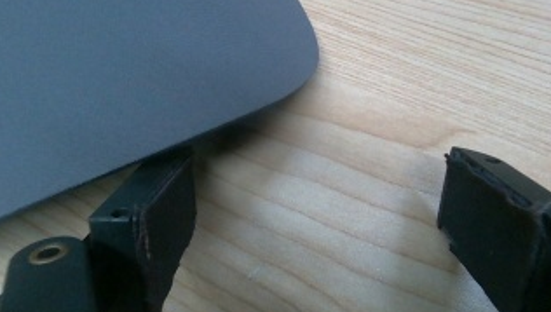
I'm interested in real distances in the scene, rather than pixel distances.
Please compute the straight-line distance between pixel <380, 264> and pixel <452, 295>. about 0.020 metres
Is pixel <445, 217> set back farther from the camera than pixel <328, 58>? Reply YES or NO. NO
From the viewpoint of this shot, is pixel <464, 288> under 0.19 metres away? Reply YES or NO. YES
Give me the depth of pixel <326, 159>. about 0.119 metres
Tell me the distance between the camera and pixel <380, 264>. about 0.104 metres
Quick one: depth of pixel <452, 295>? about 0.100 metres
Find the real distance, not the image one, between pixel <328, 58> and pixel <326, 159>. about 0.041 metres
